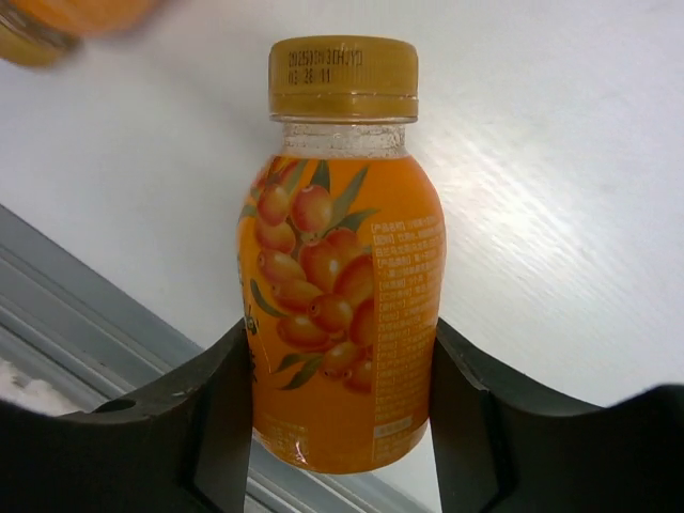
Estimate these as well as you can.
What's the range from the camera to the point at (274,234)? About 98 millimeters
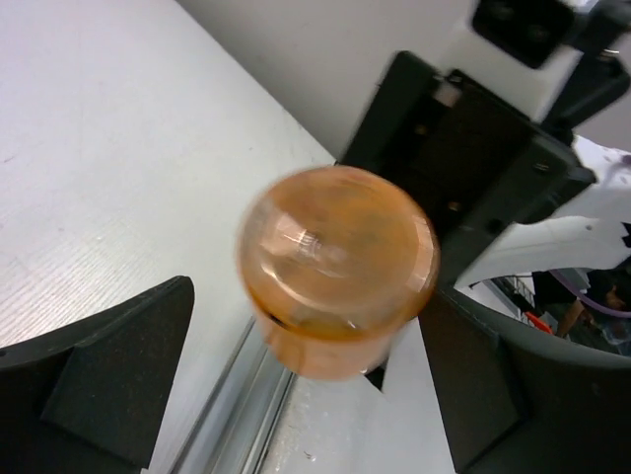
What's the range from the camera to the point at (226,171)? About 505 millimeters
